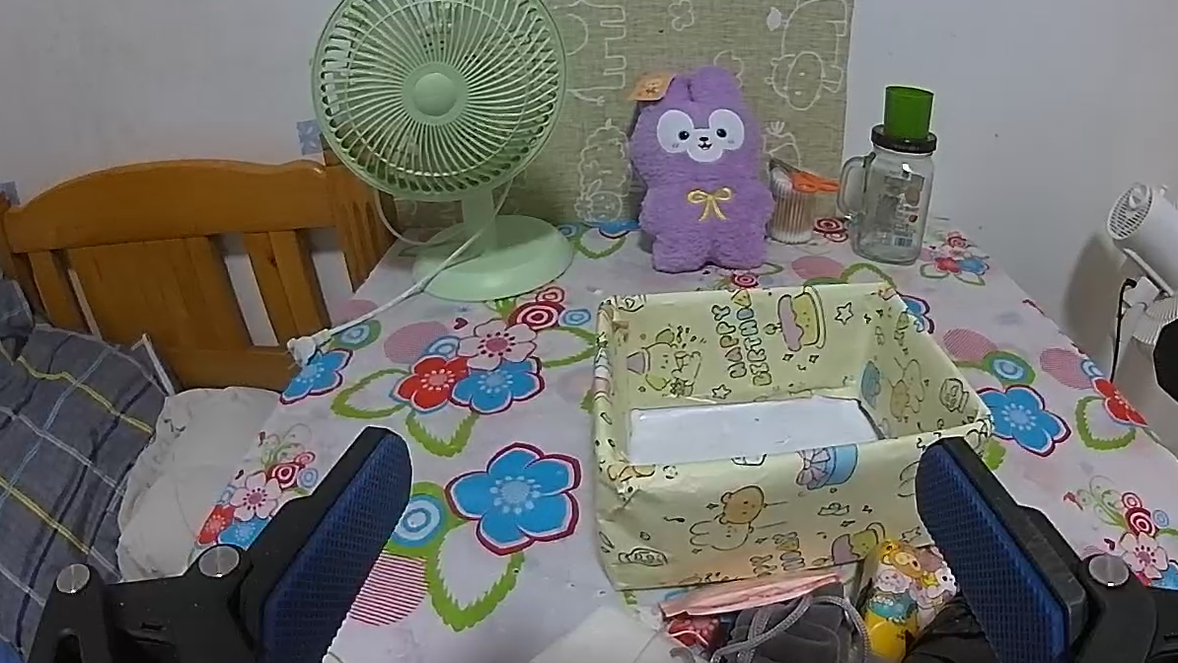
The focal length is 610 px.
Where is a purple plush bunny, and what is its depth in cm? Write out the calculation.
Pixel: (704, 186)
Endpoints: (641, 179), (767, 162)
Size in the image = √((767 − 641)² + (179 − 162)²) = 127 px
Actual size ≈ 13.3 cm
Distance = focal length × actual size / size in the image = 610 × 13.3 / 127 = 63.9 cm
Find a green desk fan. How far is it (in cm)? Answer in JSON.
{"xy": [443, 122], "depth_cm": 44.8}
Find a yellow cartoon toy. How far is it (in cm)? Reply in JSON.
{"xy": [892, 601], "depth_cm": 23.9}
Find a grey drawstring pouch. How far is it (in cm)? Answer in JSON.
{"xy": [788, 650], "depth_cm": 21.3}
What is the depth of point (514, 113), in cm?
47.2
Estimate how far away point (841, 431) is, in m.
0.388
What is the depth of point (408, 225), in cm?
72.3
